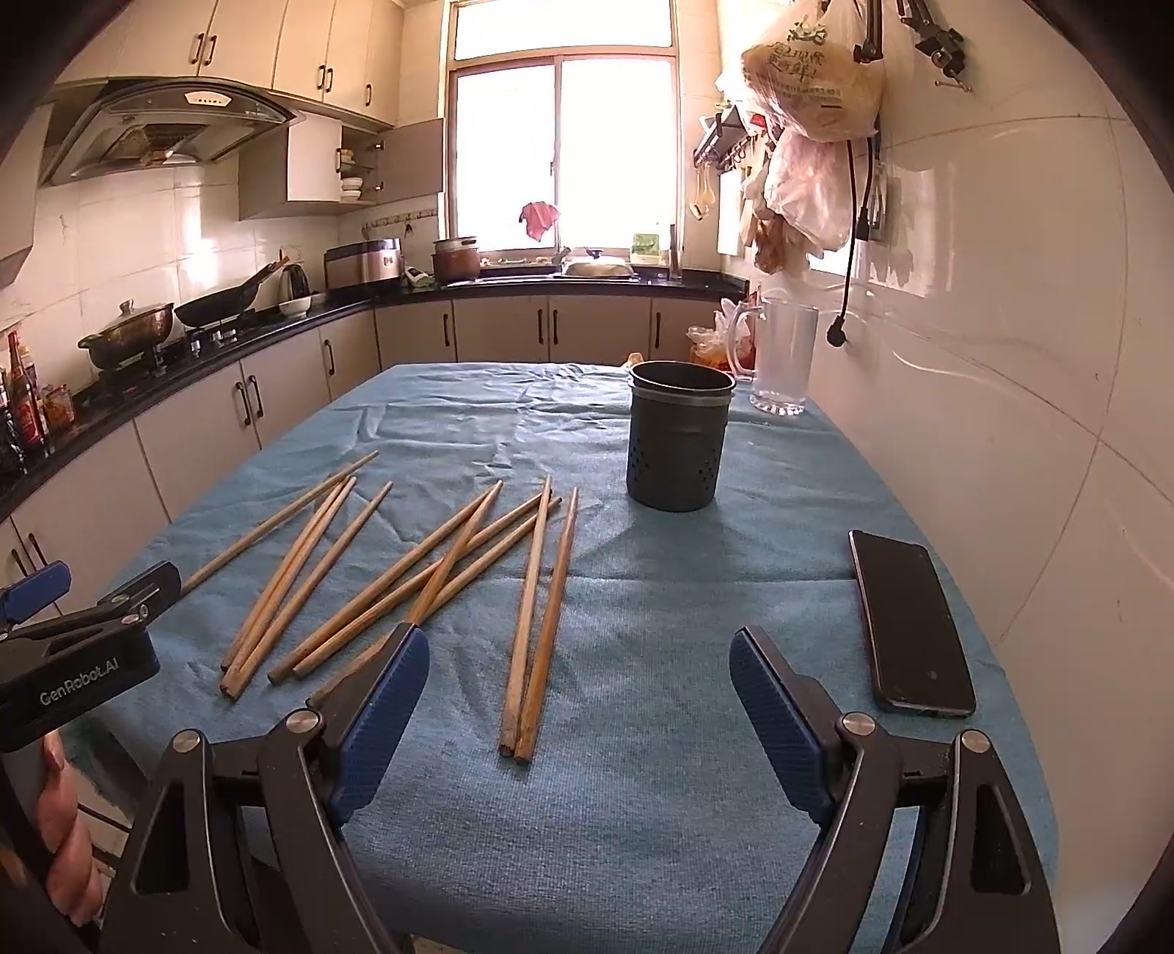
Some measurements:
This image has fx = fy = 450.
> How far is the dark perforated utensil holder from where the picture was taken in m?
0.314
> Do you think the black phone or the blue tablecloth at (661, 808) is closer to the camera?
blue tablecloth
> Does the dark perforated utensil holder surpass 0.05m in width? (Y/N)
Y
